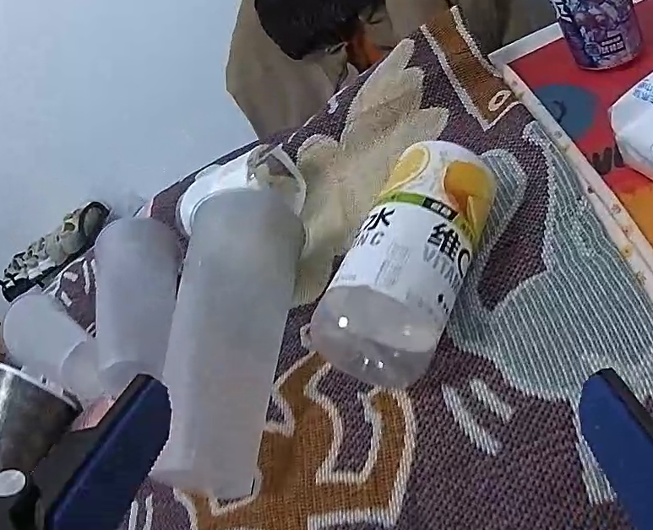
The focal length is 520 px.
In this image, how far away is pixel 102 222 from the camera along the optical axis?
193.2 cm

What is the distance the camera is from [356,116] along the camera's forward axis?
0.44m

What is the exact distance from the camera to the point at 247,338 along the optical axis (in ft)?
0.98

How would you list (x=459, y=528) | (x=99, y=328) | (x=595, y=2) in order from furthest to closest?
(x=99, y=328), (x=595, y=2), (x=459, y=528)

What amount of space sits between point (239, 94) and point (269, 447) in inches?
35.26

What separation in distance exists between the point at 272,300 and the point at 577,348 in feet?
0.60

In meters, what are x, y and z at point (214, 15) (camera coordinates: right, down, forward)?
(-0.387, -0.814, 1.549)

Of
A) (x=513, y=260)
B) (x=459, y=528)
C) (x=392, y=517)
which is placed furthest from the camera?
(x=513, y=260)

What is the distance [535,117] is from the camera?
0.35 meters

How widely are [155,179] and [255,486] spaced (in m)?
1.82

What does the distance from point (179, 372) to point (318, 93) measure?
31.64 inches

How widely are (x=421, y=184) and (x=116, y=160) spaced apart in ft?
6.04

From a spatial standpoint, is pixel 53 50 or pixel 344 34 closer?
pixel 344 34

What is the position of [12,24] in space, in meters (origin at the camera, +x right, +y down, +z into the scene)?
(-1.150, -0.822, 1.464)

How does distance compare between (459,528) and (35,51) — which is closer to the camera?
(459,528)

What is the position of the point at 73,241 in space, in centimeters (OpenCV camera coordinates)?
(-97.0, -7.3, 182.4)

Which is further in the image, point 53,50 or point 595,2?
point 53,50

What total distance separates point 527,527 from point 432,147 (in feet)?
0.67

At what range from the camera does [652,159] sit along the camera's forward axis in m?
0.23

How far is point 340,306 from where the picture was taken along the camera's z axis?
25.2cm

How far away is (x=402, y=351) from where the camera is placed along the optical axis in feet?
0.82

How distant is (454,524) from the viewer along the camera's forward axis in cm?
20.2

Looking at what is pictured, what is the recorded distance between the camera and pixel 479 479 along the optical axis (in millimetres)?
210
